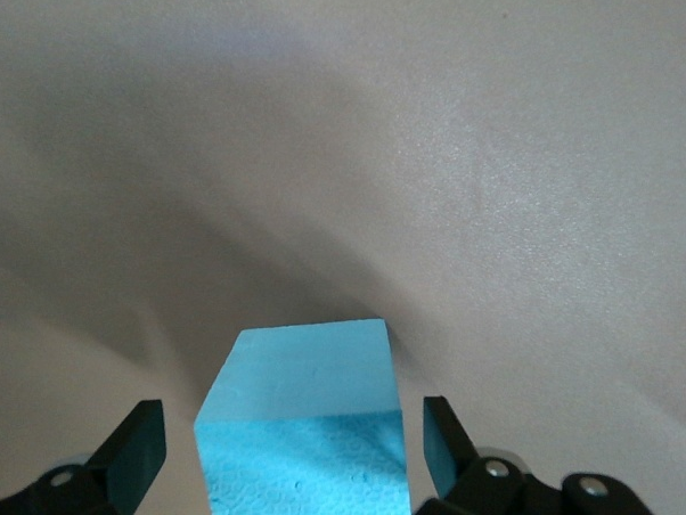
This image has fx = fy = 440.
Measured sideways from the fingers, the position of the placed blue block is 0.4 centimeters right.
The depth of the placed blue block is 12.0 centimeters.
